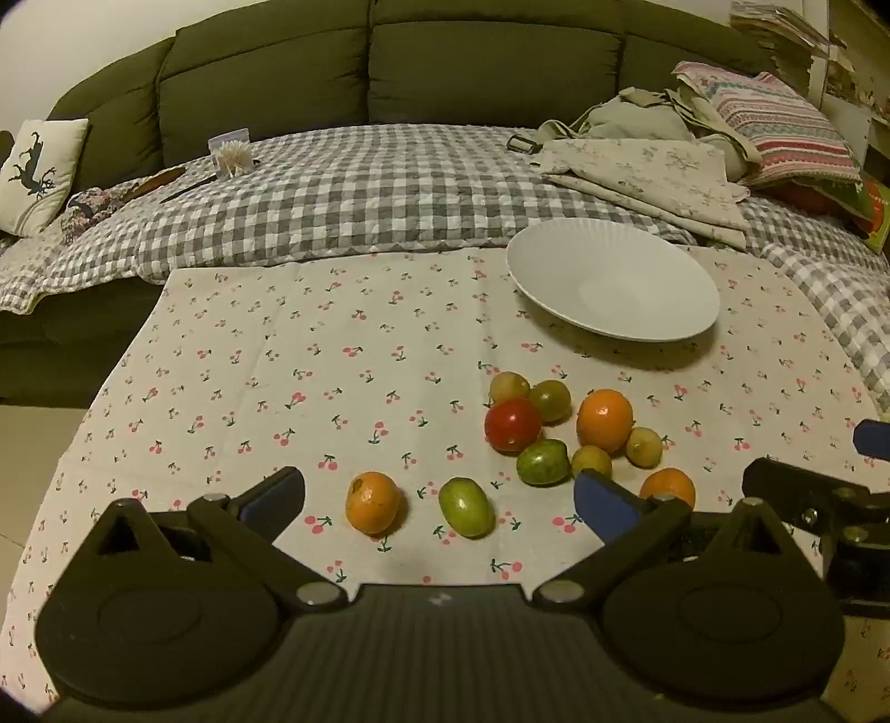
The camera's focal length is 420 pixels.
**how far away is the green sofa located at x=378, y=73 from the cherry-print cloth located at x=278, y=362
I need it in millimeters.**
794

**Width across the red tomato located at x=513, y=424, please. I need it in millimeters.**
37

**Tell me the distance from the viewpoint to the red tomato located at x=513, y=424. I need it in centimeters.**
25.5

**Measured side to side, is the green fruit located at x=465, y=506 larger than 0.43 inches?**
Yes

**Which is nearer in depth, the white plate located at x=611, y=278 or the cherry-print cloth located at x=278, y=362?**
cherry-print cloth

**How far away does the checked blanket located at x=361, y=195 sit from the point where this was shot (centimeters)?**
45.5

